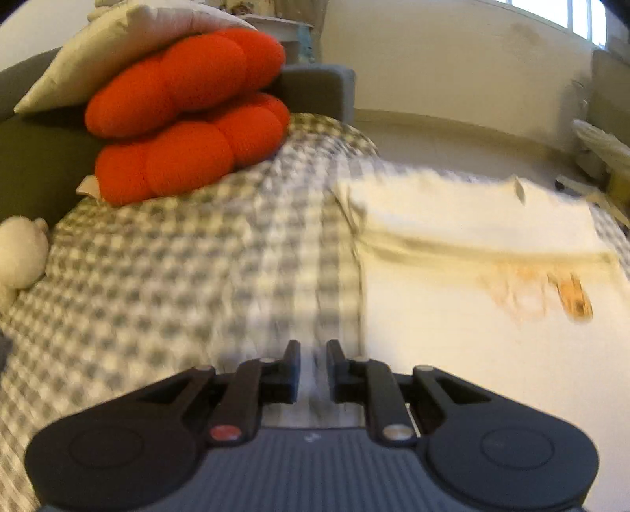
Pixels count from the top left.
Less than 20 centimetres between the lens and the checked cover @ 189,275? Yes or no? No
I'd like the distance from the camera to the surface at 191,315. (in centimetres) Leave out the unit. 24.7
Tell me how far into the scene the surface at 547,231 sits, measured from the camera. (in centimetres) Leave out the unit. 26.0
Distance of the surface at 210,260 from the lens? (in centimetres) Leave out the unit. 29.5
Estimate depth: the surface at 122,366. (in centimetres) Leave out the unit. 21.2
